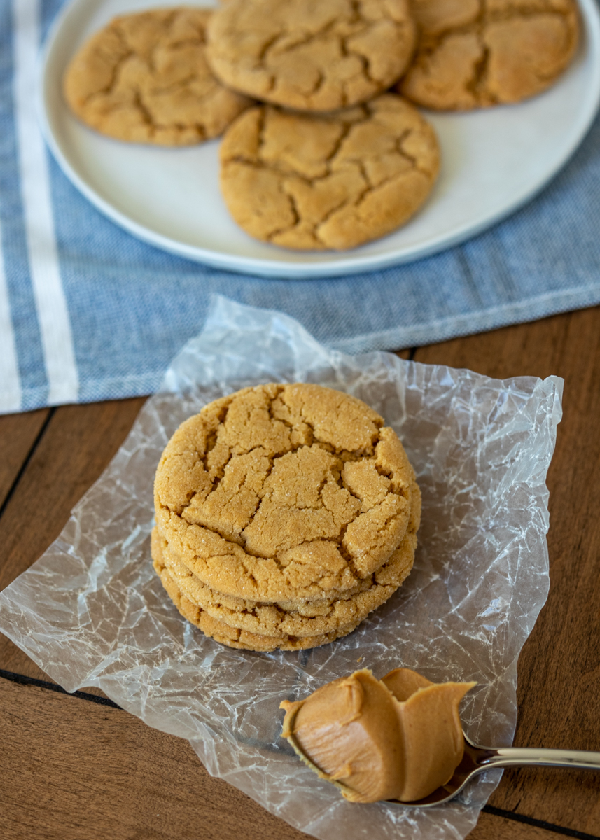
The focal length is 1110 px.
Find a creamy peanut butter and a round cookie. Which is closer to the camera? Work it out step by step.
Creamy peanut butter: pixel (381, 733), depth ~ 30.3 cm
Round cookie: pixel (283, 492), depth ~ 34.1 cm
Compare the depths: 30.3 < 34.1
Closer: creamy peanut butter
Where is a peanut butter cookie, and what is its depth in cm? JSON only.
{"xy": [290, 612], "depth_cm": 33.1}
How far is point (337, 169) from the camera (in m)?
0.439
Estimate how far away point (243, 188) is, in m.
0.437
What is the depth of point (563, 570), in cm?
35.0
